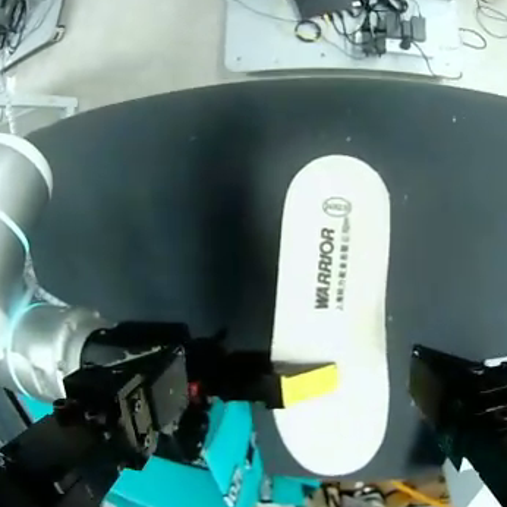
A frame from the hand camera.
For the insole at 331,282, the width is 70mm.
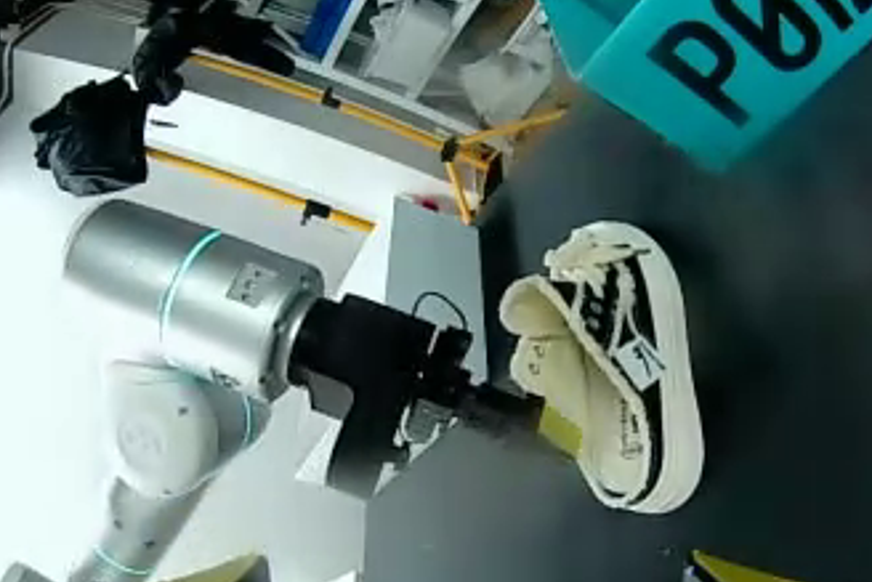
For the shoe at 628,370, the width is 126mm.
